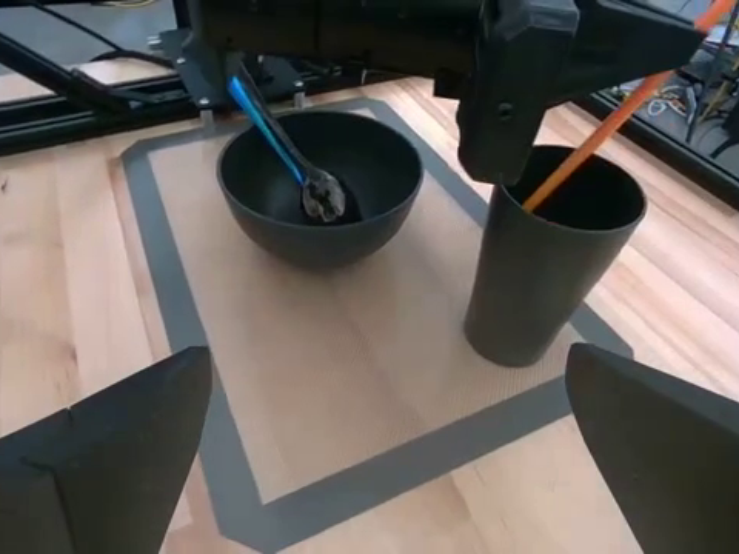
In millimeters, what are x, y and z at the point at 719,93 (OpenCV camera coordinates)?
(1627, -856, 2391)

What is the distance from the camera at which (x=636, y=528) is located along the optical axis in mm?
88

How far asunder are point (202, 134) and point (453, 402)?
0.377 meters

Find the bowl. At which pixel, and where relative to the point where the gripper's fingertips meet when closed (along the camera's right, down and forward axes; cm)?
[325, 242], offset (-3.4, -4.2, 21.4)

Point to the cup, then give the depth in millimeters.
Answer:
(545, 253), 259 millimeters

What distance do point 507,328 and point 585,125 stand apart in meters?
0.366

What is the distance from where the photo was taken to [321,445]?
29.5cm

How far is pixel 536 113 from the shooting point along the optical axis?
0.160 meters

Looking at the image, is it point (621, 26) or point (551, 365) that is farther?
point (551, 365)

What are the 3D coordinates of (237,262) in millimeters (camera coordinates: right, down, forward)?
(-105, -11, 393)

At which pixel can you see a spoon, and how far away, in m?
(273, 142), 0.392 m

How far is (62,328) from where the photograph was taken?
13.36 inches

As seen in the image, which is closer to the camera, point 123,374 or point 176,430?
point 176,430

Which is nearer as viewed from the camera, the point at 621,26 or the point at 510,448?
the point at 621,26

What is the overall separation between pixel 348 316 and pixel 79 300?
0.198 metres

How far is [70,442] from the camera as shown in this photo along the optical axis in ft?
0.205

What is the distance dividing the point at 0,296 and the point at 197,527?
237 mm

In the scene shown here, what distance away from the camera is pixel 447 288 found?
38.8 cm

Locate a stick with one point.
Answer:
(601,126)

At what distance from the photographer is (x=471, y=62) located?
0.665 ft

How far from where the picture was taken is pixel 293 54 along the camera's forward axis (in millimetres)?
212
